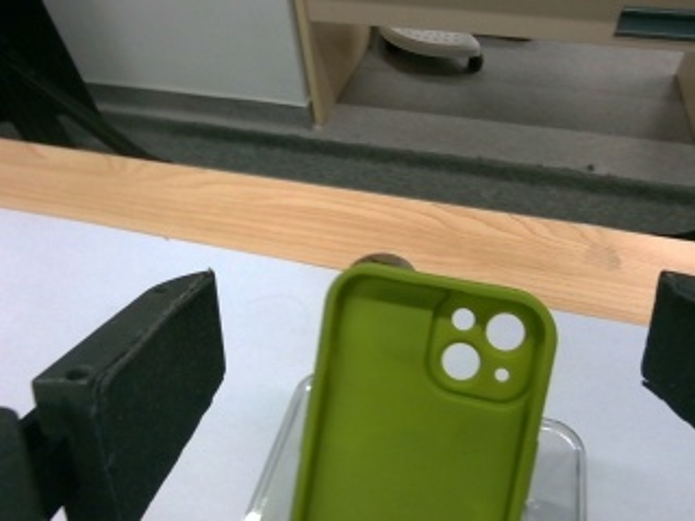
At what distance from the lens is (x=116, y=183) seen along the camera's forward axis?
41.9 cm

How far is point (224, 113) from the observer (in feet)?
5.234

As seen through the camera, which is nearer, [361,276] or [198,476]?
[361,276]

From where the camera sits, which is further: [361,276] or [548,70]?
[548,70]

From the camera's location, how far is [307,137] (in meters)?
1.523

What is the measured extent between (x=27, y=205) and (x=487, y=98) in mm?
1478

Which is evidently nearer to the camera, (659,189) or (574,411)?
(574,411)

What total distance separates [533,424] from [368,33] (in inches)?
75.17

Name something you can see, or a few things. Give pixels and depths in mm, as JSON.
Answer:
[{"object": "green phone case", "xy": [420, 422], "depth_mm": 161}]

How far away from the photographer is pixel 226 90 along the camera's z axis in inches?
59.97

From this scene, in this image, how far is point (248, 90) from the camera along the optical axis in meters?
1.498

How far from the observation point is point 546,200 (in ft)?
4.069

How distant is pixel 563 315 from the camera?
0.865 ft

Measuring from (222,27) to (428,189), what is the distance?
73.9 cm

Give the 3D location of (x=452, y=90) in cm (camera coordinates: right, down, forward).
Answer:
(37.4, -60.1, 163.0)

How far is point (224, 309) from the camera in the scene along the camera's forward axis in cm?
29.0

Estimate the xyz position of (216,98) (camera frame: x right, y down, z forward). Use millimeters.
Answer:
(-419, -523, 1562)

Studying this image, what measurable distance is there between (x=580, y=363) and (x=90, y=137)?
1.655 meters
